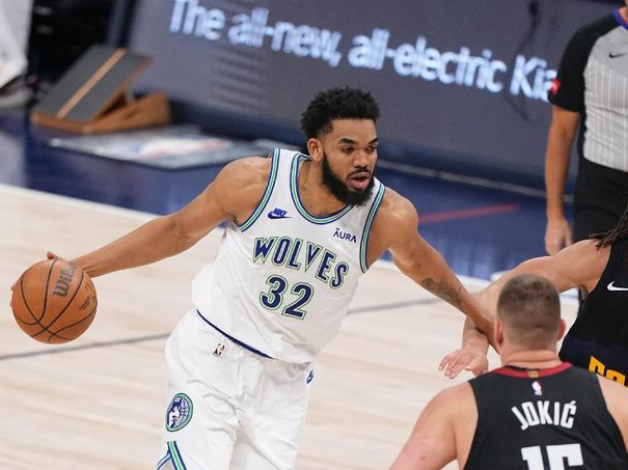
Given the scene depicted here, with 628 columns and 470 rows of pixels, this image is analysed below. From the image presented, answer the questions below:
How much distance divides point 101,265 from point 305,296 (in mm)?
915

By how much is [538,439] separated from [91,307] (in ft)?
10.9

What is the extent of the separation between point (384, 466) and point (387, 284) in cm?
575

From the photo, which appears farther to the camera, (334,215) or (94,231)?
(94,231)

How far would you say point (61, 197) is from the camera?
2291 centimetres

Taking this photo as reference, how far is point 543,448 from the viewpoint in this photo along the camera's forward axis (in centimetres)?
849

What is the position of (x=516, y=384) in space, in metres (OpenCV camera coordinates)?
(0.52, 0.38, 8.65)

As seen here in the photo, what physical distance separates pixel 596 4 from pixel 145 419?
9.34 metres

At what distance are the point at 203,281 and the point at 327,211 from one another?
0.66 meters

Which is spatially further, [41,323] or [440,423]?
[41,323]

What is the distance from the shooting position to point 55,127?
27186mm

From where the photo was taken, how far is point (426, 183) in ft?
81.6

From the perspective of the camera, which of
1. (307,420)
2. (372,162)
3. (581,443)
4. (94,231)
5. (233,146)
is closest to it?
(581,443)

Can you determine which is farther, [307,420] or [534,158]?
[534,158]

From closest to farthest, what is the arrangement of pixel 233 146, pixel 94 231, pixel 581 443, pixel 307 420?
pixel 581 443 → pixel 307 420 → pixel 94 231 → pixel 233 146

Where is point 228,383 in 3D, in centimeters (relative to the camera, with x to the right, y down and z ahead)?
(-28, 48, 1097)

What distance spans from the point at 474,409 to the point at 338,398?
752 cm

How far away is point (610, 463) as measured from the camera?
8.57m

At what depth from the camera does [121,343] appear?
17.3 metres

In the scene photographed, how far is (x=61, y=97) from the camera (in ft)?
89.7

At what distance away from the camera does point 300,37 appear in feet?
85.7

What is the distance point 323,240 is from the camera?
428 inches

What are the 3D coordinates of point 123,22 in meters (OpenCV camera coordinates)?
(-1.58, -1.76, 27.72)
